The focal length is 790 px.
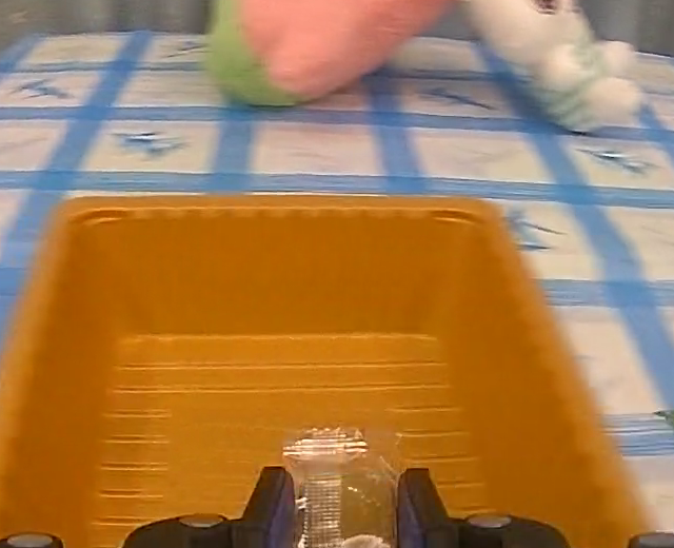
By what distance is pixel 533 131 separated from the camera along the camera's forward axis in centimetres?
61.1

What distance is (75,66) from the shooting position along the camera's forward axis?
686mm

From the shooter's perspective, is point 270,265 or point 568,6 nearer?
point 270,265

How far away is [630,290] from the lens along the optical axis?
0.44 m

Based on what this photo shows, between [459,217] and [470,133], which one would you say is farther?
[470,133]

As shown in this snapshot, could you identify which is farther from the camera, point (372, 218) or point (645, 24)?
point (645, 24)

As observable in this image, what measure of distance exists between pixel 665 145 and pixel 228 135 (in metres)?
0.35

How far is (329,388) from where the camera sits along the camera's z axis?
1.196ft

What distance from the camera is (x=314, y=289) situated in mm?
385

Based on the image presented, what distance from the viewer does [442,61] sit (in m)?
0.73

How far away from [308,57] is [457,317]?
0.25m

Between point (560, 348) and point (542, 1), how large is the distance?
0.35 m

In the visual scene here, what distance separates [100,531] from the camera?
0.29 m

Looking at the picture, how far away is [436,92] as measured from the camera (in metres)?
0.67

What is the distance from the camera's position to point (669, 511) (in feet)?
1.01

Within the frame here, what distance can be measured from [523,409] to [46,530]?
185 mm

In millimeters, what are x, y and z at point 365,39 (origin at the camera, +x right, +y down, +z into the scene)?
(21, -177, 575)

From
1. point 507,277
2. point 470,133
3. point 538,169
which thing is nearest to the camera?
point 507,277

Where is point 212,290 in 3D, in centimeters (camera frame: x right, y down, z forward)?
(-6.1, 0.8, 37.9)

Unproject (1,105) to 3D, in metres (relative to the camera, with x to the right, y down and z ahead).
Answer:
(-0.282, -0.142, 0.610)

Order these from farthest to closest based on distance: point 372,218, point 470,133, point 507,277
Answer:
1. point 470,133
2. point 372,218
3. point 507,277

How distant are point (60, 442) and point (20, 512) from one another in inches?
2.01

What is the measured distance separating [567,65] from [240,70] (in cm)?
24.9
